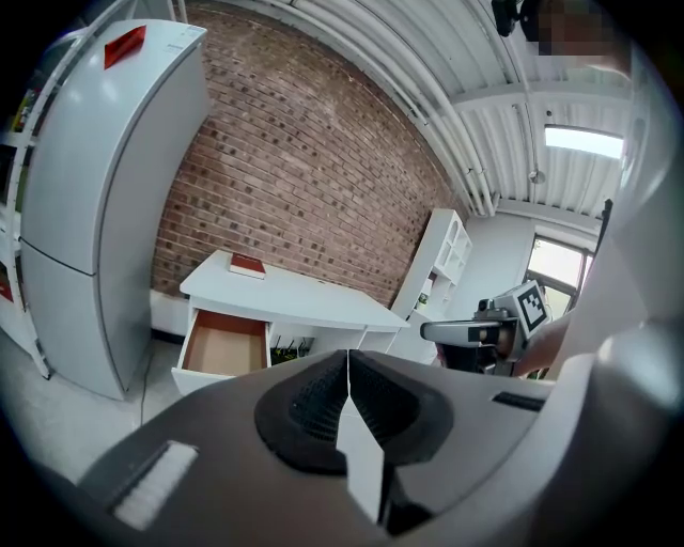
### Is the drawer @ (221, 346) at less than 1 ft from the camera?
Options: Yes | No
No

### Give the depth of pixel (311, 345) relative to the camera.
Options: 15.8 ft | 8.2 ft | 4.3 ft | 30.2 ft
4.3 ft

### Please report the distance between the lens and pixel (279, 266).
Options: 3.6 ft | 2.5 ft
3.6 ft

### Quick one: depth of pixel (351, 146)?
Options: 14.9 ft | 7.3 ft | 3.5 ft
3.5 ft

